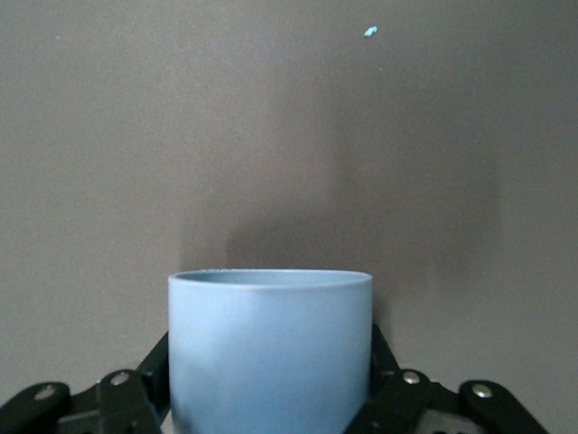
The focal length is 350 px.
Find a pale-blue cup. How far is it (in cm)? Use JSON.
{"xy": [269, 345], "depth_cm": 9.6}
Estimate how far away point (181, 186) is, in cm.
17.8
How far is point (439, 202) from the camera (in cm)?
17.4
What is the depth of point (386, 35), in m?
0.182
